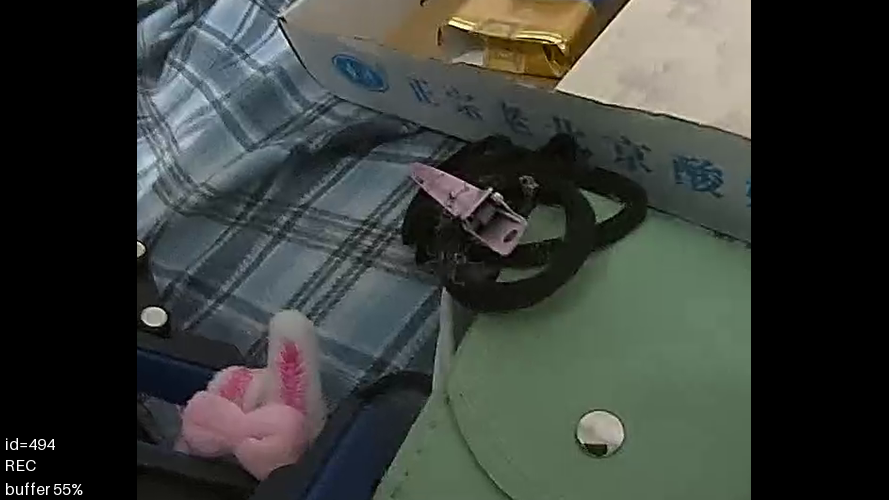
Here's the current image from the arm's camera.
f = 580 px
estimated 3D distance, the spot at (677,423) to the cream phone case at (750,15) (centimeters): 12.6
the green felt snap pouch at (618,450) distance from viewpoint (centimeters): 10.2
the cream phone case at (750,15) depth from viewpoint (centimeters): 14.9
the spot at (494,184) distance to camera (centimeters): 13.1
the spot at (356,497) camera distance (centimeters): 9.6
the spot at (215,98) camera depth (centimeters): 29.2
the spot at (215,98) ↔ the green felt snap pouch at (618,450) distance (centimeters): 27.5
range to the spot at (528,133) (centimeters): 16.1
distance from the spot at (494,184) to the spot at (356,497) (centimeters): 7.4
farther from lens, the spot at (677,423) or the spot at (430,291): spot at (430,291)
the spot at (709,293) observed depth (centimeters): 11.6
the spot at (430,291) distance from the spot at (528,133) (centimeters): 5.2
